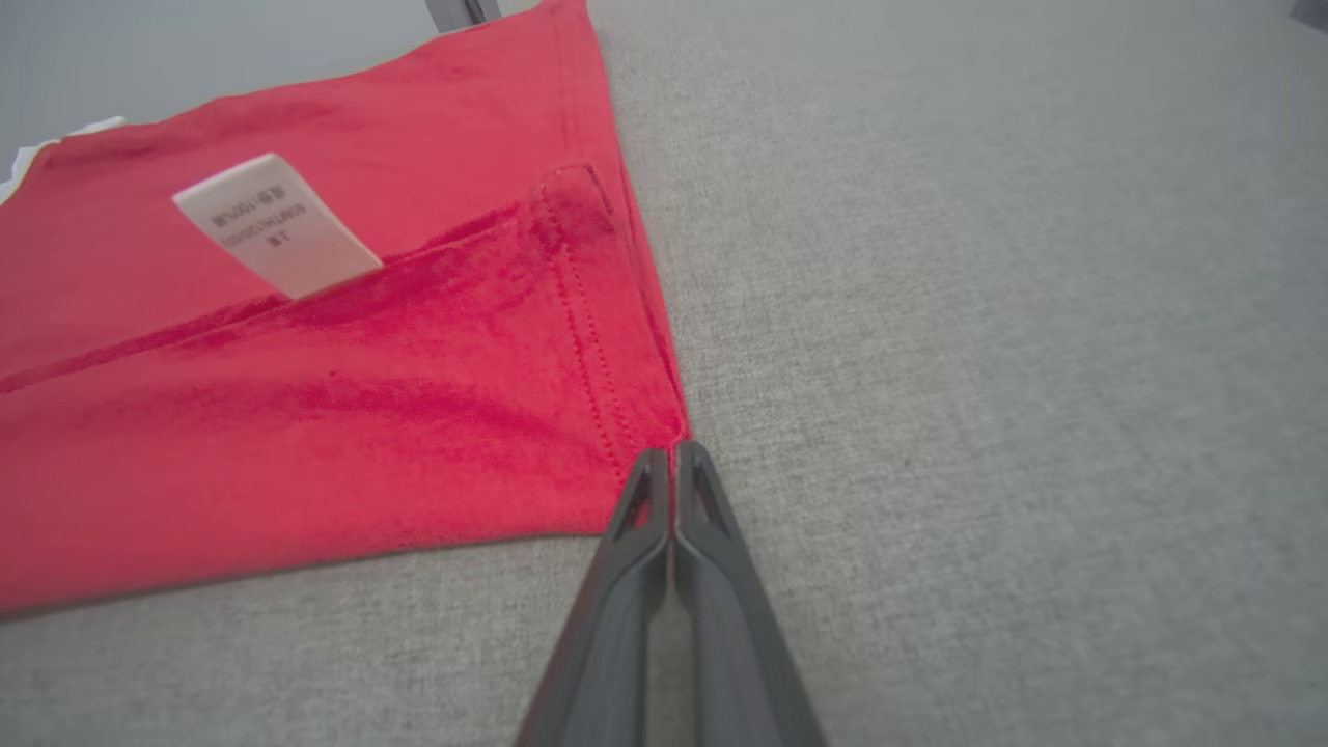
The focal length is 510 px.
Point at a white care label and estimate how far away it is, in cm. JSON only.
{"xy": [255, 209], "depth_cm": 10.5}
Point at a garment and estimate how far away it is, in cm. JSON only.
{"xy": [251, 432], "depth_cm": 11.8}
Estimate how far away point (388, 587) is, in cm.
9.8
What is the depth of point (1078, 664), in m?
0.07
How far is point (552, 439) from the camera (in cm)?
10.4
